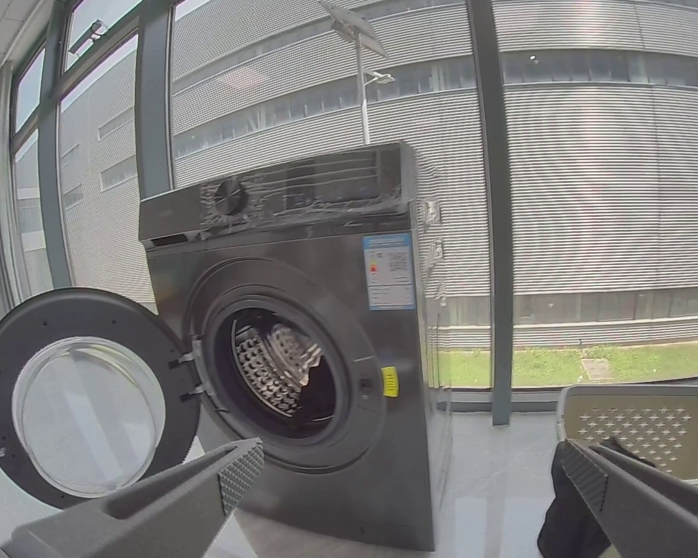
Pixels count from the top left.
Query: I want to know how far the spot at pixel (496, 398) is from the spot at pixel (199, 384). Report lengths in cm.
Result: They're about 87.4 cm apart.
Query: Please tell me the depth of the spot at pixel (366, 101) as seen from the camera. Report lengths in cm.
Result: Estimated at 104.1 cm.
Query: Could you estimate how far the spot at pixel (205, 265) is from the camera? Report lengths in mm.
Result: 589 mm from the camera.
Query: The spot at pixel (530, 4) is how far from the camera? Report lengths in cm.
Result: Its depth is about 72.6 cm.
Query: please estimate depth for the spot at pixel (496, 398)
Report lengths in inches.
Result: Roughly 37.3 in.
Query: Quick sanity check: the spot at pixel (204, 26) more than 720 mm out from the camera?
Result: Yes
